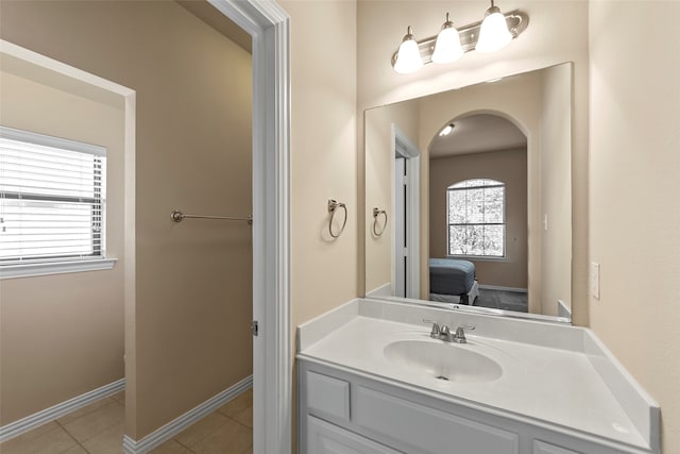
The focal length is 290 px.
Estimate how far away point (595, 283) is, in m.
1.021
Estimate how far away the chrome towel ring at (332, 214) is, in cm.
139.7
